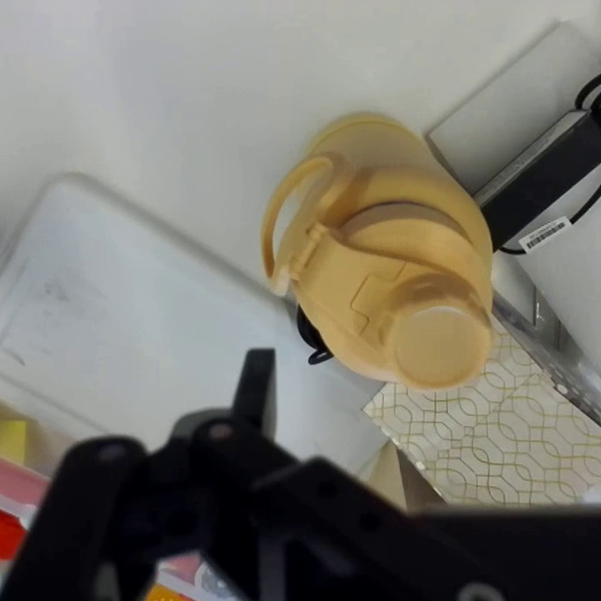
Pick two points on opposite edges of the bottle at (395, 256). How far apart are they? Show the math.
Actual size ≈ 8.6 cm
Opposite edges: (312, 326), (469, 195)
Apparent size = √((469 − 312)² + (326 − 195)²) = 204 px
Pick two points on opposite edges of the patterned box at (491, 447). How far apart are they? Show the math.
Actual size ≈ 10.3 cm
Opposite edges: (441, 497), (555, 385)
Apparent size = √((555 − 441)² + (497 − 385)²) = 160 px
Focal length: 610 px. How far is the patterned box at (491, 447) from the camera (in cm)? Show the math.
Depth = focal length × actual size / apparent size = 610 × 10.3 / 160 = 39.3 cm
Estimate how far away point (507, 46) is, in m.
0.41
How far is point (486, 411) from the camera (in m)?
0.38
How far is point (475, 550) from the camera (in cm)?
8.7
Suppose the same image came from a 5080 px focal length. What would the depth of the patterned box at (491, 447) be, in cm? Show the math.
Depth = focal length × actual size / apparent size = 5080 × 10.3 / 160 = 327.0 cm
